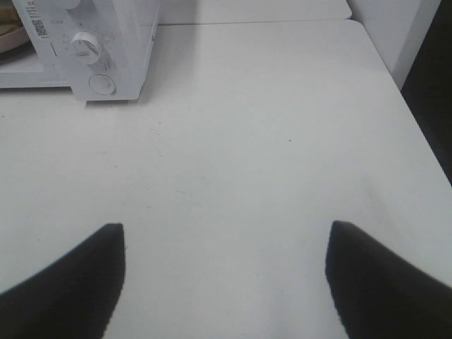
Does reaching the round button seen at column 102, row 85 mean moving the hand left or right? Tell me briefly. Left, as far as I can tell.
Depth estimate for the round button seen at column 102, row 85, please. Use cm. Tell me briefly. 50.2 centimetres, roughly.
